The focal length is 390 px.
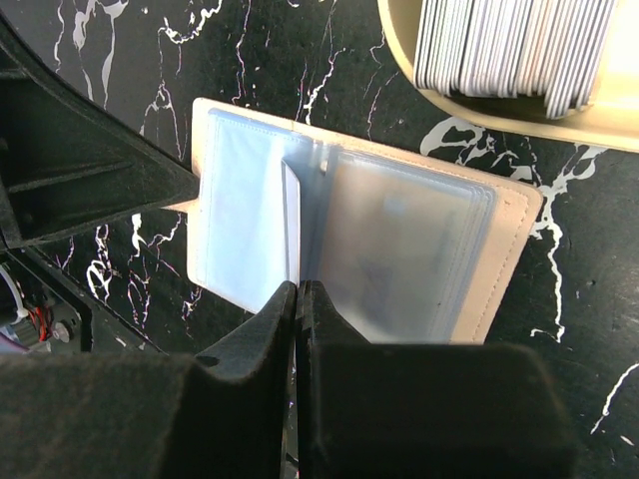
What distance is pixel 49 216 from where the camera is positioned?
16.3cm

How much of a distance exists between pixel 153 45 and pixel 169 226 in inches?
3.81

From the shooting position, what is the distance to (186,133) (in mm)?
204

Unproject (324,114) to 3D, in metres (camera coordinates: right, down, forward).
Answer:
(0.002, -0.053, 0.162)

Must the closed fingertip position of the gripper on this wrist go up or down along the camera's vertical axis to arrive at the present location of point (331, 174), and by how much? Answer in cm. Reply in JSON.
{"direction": "up", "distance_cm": 4.6}

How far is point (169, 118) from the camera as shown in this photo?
20.7cm

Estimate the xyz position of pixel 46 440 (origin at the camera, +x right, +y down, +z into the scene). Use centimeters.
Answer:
(-2.0, 1.5, 2.9)

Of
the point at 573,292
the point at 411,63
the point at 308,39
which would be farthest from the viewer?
the point at 308,39

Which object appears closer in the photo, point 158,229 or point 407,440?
point 407,440

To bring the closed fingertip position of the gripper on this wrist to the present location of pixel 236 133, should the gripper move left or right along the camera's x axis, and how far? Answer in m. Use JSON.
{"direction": "left", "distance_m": 0.032}

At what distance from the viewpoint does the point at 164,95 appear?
0.203m

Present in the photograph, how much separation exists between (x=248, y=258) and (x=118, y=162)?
7.5cm

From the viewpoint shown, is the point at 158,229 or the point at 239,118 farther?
the point at 158,229

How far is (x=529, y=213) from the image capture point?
133mm

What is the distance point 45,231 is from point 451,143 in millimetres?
164

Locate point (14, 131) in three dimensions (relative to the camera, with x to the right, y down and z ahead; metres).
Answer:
(-0.114, -0.042, 0.144)

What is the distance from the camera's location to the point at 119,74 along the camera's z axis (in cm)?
21.5

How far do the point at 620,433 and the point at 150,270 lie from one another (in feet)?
0.832

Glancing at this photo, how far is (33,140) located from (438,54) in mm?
150

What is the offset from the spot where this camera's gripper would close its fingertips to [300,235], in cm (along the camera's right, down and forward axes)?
(-0.1, -2.1, 3.1)

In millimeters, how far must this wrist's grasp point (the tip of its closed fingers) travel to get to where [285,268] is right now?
45

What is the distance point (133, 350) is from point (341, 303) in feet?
0.664

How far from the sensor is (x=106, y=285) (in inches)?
11.41

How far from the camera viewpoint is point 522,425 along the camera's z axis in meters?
0.030

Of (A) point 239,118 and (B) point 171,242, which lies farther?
(B) point 171,242

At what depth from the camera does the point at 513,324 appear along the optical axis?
150 millimetres

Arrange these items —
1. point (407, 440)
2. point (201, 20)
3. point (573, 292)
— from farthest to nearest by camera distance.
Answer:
point (201, 20) → point (573, 292) → point (407, 440)
